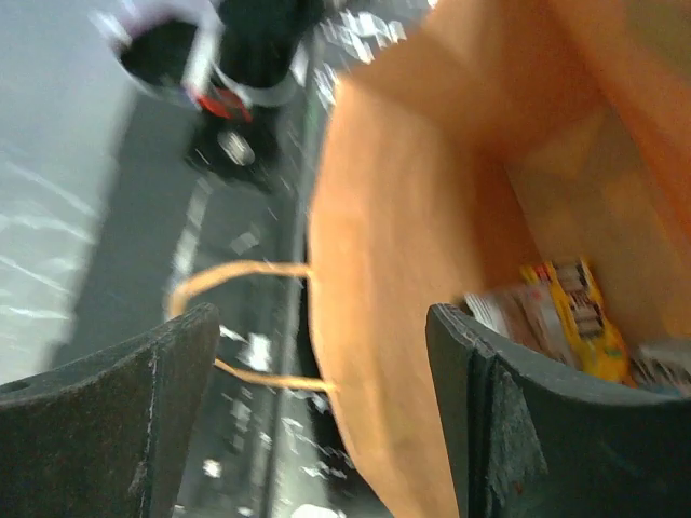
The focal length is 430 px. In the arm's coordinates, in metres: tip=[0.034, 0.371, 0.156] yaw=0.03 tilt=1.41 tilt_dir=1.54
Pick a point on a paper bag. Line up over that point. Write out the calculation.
Paper bag: pixel (516, 135)
Where the gripper would land: (247, 392)
Error right in the picture: about 0.203 m
Error up in the picture: about 0.227 m
Picture right, in the arm's axes = (cos(yaw), sin(yaw)) = (cos(0.03), sin(0.03)) = (1.000, 0.030)
Picture up, in the arm's axes = (-sin(yaw), cos(yaw)) = (-0.030, 1.000)
Move = error right * picture right + error up * picture up = 0.203 * (1.000, 0.030) + 0.227 * (-0.030, 1.000) = (0.196, 0.233) m
New position = tip + move = (0.034, 0.371) + (0.196, 0.233) = (0.230, 0.604) m
Length of the move = sqrt(0.196^2 + 0.233^2) = 0.304 m
Lined up before the move (within 0.02 m)? 0.304 >= 0.02, so no
